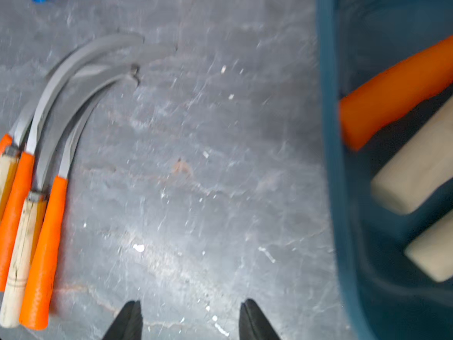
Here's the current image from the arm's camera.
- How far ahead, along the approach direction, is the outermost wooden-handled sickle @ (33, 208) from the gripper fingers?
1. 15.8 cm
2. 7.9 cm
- 1. 15.8 cm
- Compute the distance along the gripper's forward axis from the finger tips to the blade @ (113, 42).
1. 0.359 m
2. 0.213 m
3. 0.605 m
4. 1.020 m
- 2. 0.213 m
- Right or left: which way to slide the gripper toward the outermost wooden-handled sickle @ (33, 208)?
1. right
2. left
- 2. left
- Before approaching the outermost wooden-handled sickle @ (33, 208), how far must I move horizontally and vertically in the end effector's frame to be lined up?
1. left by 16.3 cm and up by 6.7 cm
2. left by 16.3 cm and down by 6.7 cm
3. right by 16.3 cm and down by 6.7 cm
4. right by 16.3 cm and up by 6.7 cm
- 2. left by 16.3 cm and down by 6.7 cm
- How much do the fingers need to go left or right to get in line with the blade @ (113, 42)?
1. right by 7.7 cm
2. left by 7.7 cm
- 2. left by 7.7 cm
